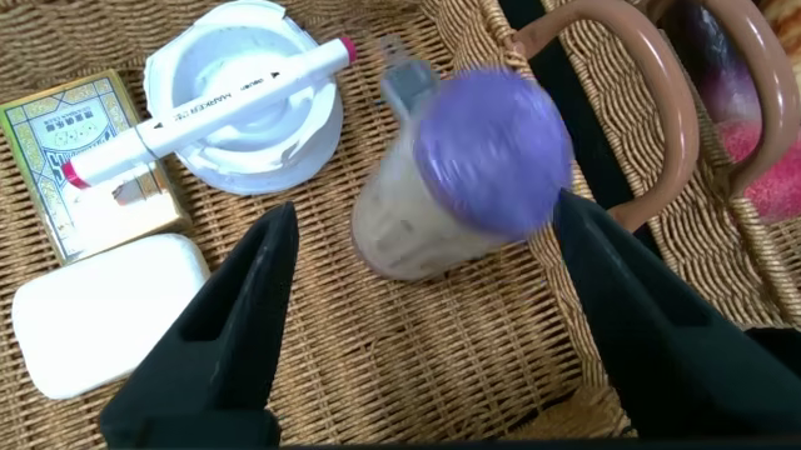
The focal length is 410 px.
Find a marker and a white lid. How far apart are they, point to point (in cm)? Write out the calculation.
Marker: pixel (148, 141), depth ≈ 19.1 cm
White lid: pixel (265, 151), depth ≈ 21.1 cm
Gap in the image plane ≈ 5.0 cm
Depth gap = 21.1 - 19.1 = 2.0 cm
Straight-line distance = sqrt(gap in the image plane^2 + depth gap^2) = sqrt(5.0^2 + 2.0^2) = 5.4 cm
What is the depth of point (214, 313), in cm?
8.2
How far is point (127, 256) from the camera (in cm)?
20.5
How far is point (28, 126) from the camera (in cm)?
21.4
